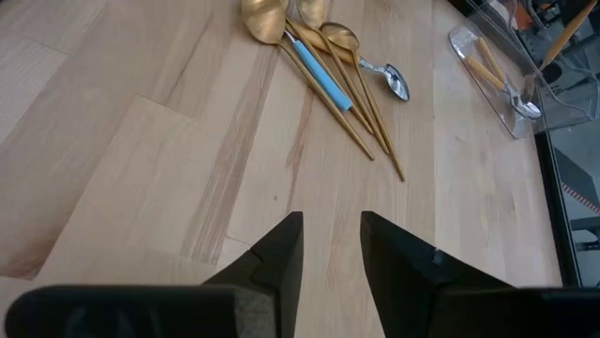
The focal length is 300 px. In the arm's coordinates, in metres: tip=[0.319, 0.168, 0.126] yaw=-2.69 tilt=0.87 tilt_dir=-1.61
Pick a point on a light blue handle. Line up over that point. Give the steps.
Light blue handle: pixel (340, 99)
Going straight down, the gripper lands at: (228, 256)
Offset right in the picture ≈ 0.100 m
Offset up in the picture ≈ 0.162 m
Picture right, in the arm's axes = (cos(yaw), sin(yaw)) = (cos(-2.69), sin(-2.69)) = (-0.900, -0.436)
Picture up, in the arm's axes = (-sin(yaw), cos(yaw)) = (0.436, -0.900)
Move = offset right × picture right + offset up × picture up = 0.100 × (-0.900, -0.436) + 0.162 × (0.436, -0.900) = (-0.019, -0.189) m
Goal = tip + move = (0.319, 0.168) + (-0.019, -0.189) = (0.300, -0.021) m
Length of the move = √((-0.019)² + (-0.189)²) = 0.190 m
Lined up before the move (within 0.02 m)? 0.190 ≥ 0.02, so no
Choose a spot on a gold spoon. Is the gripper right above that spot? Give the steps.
Gold spoon: pixel (257, 15)
Going straight down, the gripper lands at: (228, 256)
Offset right in the picture ≈ -0.001 m
Offset up in the picture ≈ 0.212 m
Picture right, in the arm's axes = (cos(yaw), sin(yaw)) = (cos(-2.69), sin(-2.69)) = (-0.900, -0.436)
Picture up, in the arm's axes = (-sin(yaw), cos(yaw)) = (0.436, -0.900)
Move = offset right × picture right + offset up × picture up = -0.001 × (-0.900, -0.436) + 0.212 × (0.436, -0.900) = (0.093, -0.190) m
Goal = tip + move = (0.319, 0.168) + (0.093, -0.190) = (0.412, -0.022) m
Length of the move = √(0.093² + (-0.190)²) = 0.212 m
Lined up (within 0.02 m)? 0.212 ≥ 0.02, so no
